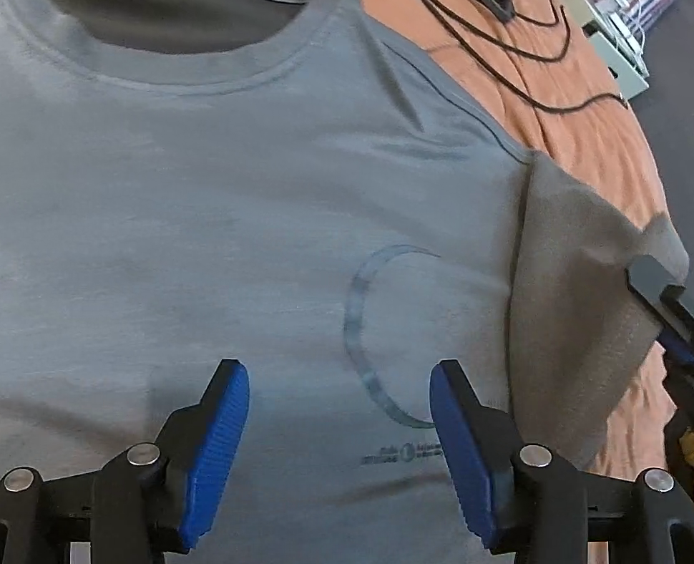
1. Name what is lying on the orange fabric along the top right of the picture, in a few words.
Thin black cables
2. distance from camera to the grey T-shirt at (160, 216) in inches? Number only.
6.3
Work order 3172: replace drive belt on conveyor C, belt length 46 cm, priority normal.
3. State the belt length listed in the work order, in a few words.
46 cm
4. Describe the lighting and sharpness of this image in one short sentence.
The lighting is fairly soft and the image is slightly blurry, with muted detail.
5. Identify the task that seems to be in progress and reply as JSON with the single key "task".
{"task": "folding a t-shirt"}
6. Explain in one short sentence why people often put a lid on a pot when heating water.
A lid traps heat and steam, so the water boils faster and uses less energy.
